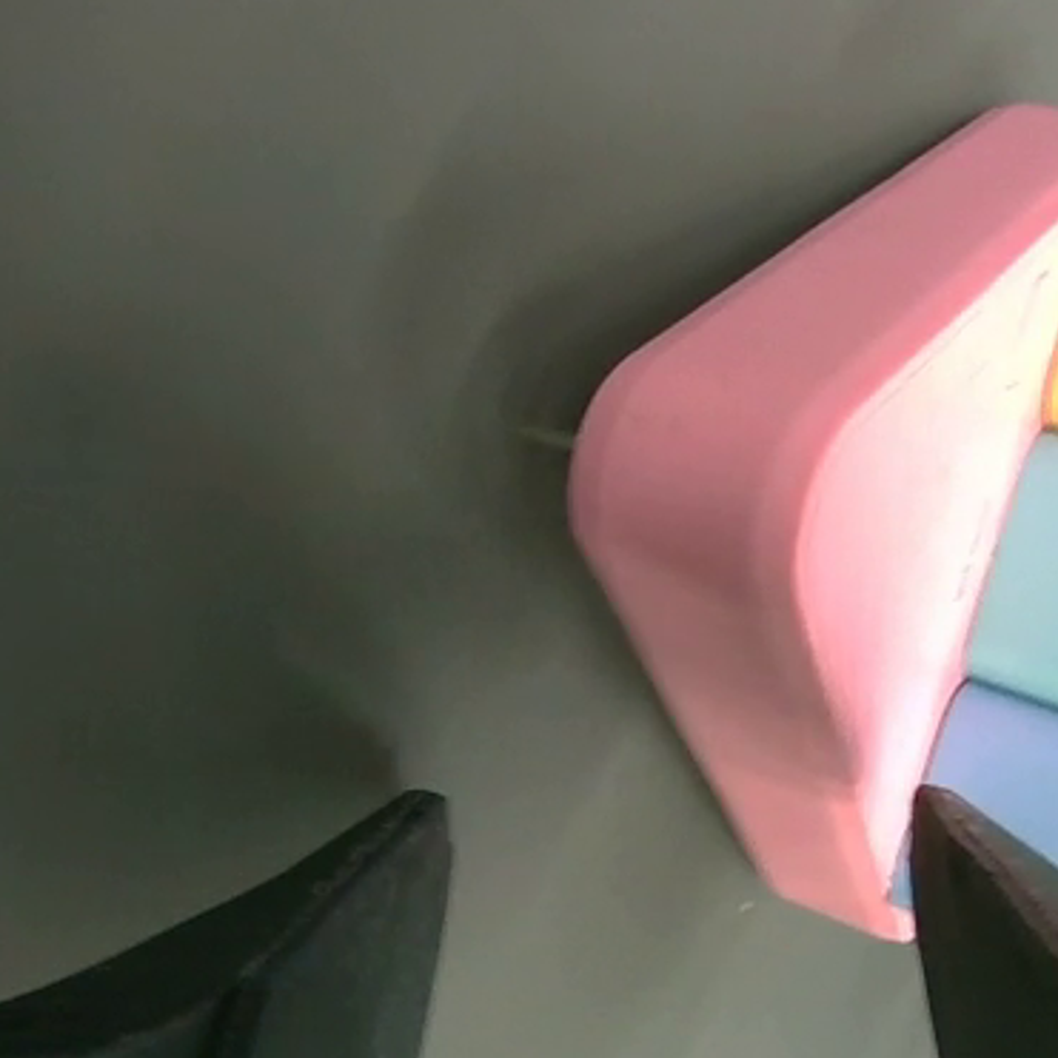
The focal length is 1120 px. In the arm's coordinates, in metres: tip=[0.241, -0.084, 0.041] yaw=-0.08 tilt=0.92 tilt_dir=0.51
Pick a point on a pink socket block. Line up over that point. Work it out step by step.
Pink socket block: pixel (797, 469)
Spot straight below the gripper: (523, 743)
Offset right in the picture ~ -0.002 m
Offset up in the picture ~ 0.050 m
Picture right, in the arm's axes = (cos(yaw), sin(yaw)) = (cos(-0.08), sin(-0.08)) = (0.997, -0.080)
Picture up, in the arm's axes = (-sin(yaw), cos(yaw)) = (0.080, 0.997)
Move = offset right * picture right + offset up * picture up = -0.002 * (0.997, -0.080) + 0.050 * (0.080, 0.997) = (0.002, 0.050) m
New position = tip + move = (0.241, -0.084) + (0.002, 0.050) = (0.243, -0.034) m
Length of the move = sqrt(0.002**2 + 0.050**2) = 0.050 m
Lined up before the move (within 0.02 m)? 0.050 >= 0.02, so no
